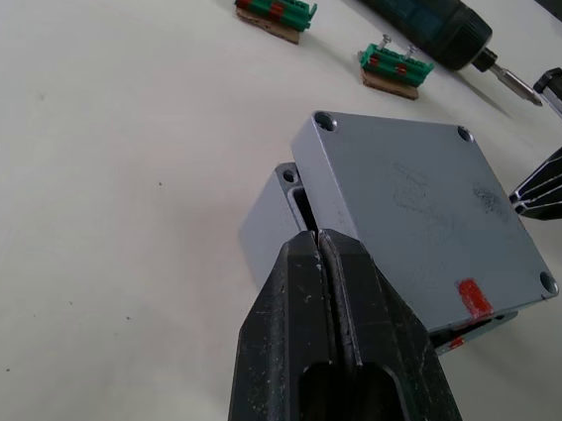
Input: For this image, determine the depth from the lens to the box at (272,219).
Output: 12 cm
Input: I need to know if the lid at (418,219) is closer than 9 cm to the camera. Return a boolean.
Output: false
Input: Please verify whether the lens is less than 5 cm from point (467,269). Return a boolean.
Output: false
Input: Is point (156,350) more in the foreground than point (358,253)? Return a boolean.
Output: false
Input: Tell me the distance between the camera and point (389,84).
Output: 25 cm
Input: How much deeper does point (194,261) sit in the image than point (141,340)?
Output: 2 cm
